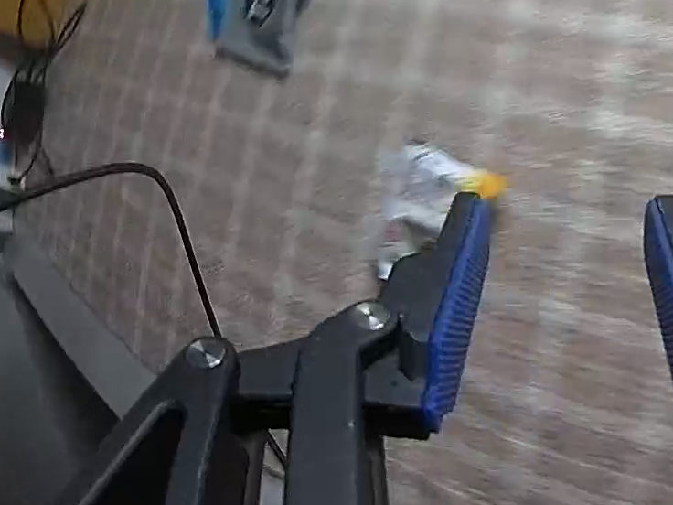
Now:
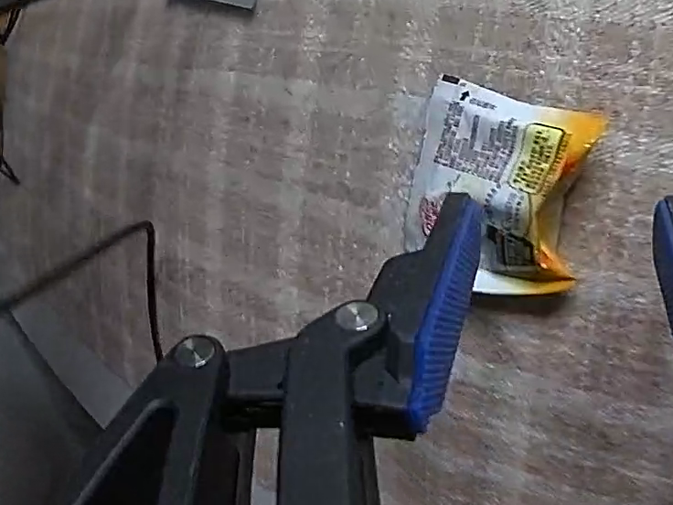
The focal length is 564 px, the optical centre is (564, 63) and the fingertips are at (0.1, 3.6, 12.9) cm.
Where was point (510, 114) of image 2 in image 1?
[449, 170]
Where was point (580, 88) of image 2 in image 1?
[494, 158]
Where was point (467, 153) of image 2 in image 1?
[419, 192]
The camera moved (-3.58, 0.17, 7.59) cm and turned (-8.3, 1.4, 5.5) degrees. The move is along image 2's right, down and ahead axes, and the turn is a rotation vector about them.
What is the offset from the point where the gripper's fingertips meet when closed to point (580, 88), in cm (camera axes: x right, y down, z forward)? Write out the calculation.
Same point in image 1: (494, 158)
Lens distortion: small
Corrected for the turn = (494, 158) rotated by (8.3, -1.4, -5.5) degrees = (487, 83)
Disparity in x = 487 - 580 = -93 px
Pixels from centre = 487 - 564 = -77 px
Depth = (focal length * move right - pixels from centre * move ahead) / disparity = (564 * (-3.58) - (-77) * 7.59) / (-93) = (-2019.12 - (-584.43)) / (-93) = -1434.69 / (-93) = 15.4 cm
Right of the camera = (x - centre x) * depth / focal length = (580 - 564) * 15.4 / 564 = 0.4 cm
Down from the camera = (y - centre y) * depth / focal length = (88 - 63) * 15.4 / 564 = 0.7 cm
From the fingertips = (right, down, depth) - fingertips = (0.4, 0.7, 15.4) - (0.1, 3.6, 12.9) = (0.3, -2.9, 2.5) cm
Is that point where the fingertips would close? no
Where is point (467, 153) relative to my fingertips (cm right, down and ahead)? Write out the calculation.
Same point in image 1: (419, 192)
Lens distortion: too large to triangulate
Estimated depth ~ 15.8 cm
Right of the camera = (x - centre x) * depth / focal length = (467 - 564) * 15.8 / 564 = -2.7 cm
Down from the camera = (y - centre y) * depth / focal length = (153 - 63) * 15.8 / 564 = 2.5 cm
From the fingertips = (right, down, depth) - fingertips = (-2.7, 2.5, 15.8) - (0.1, 3.6, 12.9) = (-2.8, -1.1, 2.9) cm
Is that point where the fingertips would close? no
